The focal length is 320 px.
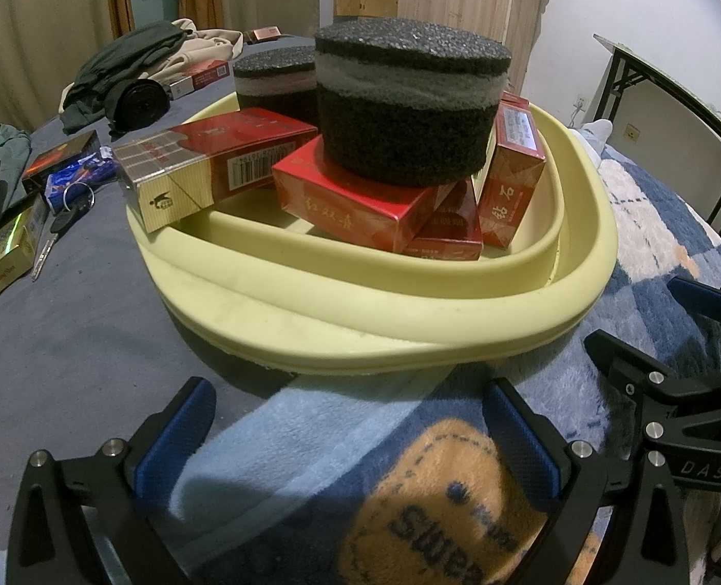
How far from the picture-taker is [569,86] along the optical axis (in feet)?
4.080

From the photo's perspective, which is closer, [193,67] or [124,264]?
[124,264]

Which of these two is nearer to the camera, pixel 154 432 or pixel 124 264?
pixel 154 432

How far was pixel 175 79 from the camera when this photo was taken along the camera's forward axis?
27.7 centimetres

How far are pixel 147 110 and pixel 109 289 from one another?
0.248 metres

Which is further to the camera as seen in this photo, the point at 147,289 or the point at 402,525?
the point at 147,289

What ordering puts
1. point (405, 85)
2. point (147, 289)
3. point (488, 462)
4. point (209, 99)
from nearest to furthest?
point (405, 85), point (488, 462), point (147, 289), point (209, 99)

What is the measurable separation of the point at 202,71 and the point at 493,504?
48.1 centimetres

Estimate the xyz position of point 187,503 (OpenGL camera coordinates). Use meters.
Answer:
(-0.052, -0.065, -0.069)

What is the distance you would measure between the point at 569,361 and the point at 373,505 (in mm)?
109

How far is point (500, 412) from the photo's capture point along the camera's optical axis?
99mm

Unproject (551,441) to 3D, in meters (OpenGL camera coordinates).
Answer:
(0.060, -0.046, -0.077)

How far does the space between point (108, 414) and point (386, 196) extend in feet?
0.477

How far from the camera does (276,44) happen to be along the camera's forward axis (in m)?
0.417

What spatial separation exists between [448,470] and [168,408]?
3.76 inches

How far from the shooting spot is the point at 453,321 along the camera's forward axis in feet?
0.257

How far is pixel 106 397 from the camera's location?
10.2 cm

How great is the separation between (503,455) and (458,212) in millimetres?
93

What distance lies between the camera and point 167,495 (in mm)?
66

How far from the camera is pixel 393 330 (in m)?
0.078

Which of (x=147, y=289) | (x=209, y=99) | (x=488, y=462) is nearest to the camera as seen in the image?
(x=488, y=462)

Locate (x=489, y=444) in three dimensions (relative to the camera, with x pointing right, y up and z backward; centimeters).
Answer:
(4.8, -5.5, -9.8)

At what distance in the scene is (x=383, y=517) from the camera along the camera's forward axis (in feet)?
0.279
